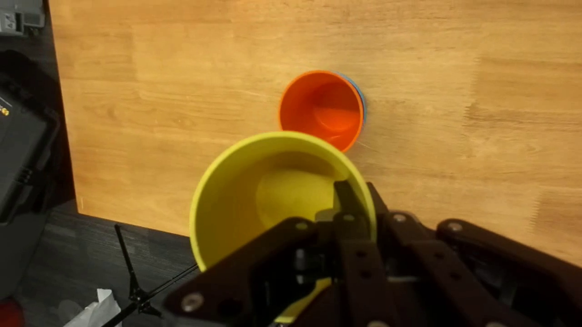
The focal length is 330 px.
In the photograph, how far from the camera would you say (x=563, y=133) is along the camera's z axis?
0.325m

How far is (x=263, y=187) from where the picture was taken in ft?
0.698

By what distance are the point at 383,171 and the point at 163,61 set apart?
0.320m

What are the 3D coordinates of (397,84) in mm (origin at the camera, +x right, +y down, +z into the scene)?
(114, -88, 361)

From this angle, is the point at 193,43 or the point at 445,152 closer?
the point at 445,152

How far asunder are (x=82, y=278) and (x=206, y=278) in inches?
81.04

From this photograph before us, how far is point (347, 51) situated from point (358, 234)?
0.979 feet

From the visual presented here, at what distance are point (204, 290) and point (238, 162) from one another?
9.1cm

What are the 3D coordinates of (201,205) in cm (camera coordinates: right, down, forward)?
(-4.3, 1.9, 15.9)

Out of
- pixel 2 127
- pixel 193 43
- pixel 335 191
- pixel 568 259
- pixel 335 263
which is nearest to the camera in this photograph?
pixel 335 263

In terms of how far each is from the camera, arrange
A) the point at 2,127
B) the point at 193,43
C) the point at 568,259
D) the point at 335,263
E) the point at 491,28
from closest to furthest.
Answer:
the point at 335,263, the point at 491,28, the point at 568,259, the point at 193,43, the point at 2,127

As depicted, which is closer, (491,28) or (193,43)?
(491,28)

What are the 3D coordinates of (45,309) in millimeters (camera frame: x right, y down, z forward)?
(-1424, 832, 1925)

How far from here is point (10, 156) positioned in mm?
1196

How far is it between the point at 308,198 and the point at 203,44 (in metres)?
0.297

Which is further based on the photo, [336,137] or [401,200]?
[401,200]

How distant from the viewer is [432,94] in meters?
0.353

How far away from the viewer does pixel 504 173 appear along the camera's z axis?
0.349m

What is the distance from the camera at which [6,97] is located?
1159 mm

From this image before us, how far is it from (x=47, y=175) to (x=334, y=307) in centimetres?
150.0

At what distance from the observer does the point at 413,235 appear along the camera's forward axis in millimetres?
115

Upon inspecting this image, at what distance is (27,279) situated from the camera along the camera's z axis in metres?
1.904

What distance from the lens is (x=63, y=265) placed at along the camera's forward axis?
1.772m
